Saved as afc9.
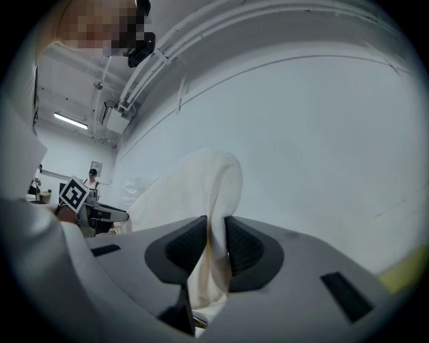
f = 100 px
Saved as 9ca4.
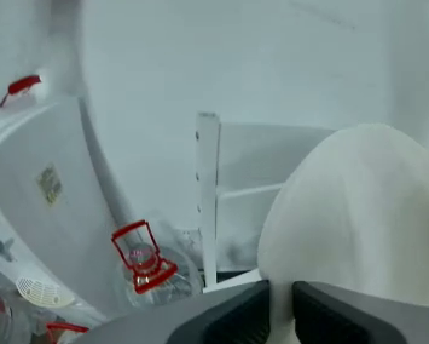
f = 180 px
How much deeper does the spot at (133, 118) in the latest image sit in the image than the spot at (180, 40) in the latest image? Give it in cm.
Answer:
7.9
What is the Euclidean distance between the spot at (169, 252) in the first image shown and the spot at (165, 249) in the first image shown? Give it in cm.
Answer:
0.7
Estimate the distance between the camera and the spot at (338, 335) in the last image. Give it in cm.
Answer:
4.6
